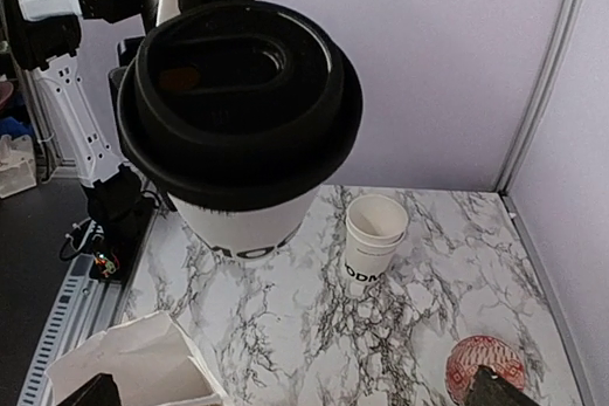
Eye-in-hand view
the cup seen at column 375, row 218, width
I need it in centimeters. 7.7 cm
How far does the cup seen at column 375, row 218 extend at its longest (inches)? 5.2 in
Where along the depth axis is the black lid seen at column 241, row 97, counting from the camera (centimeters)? 12.2 cm
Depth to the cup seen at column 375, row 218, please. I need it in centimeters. 56.9 cm
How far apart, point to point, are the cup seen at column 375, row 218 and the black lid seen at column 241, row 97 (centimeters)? 47.2 cm
